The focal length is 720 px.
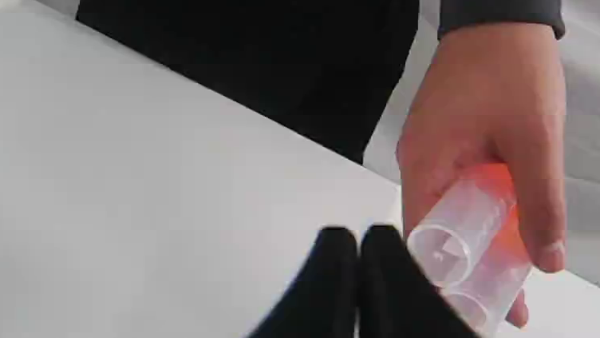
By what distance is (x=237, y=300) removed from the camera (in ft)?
1.526

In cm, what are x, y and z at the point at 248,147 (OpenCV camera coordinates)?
(-4.5, -1.9, 63.5)

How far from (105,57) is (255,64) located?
0.144 metres

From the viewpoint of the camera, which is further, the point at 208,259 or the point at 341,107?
the point at 341,107

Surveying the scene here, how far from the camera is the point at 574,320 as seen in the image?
2.143 ft

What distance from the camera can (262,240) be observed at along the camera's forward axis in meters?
0.530

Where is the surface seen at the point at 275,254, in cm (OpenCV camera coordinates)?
(-1.7, 6.1, 52.4)

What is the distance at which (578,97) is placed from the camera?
1.268m

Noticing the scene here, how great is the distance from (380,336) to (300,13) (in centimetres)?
61.6

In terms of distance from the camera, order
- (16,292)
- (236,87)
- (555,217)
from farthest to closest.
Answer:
(236,87)
(16,292)
(555,217)

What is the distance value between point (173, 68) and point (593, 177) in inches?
37.70

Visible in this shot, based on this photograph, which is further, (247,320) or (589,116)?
(589,116)

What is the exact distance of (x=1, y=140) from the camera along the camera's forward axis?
49.0cm

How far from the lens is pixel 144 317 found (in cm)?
41.9

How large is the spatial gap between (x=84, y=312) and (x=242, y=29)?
364 mm

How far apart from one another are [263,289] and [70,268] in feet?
0.407

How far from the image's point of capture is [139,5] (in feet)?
2.320

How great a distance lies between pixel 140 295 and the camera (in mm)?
431

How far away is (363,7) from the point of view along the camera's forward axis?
68.2 centimetres

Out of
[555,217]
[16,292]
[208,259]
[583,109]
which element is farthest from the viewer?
[583,109]

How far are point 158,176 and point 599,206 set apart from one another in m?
1.124

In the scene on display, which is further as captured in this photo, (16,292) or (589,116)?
(589,116)

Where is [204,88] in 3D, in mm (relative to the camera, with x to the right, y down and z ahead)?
(-91, -77, 693)
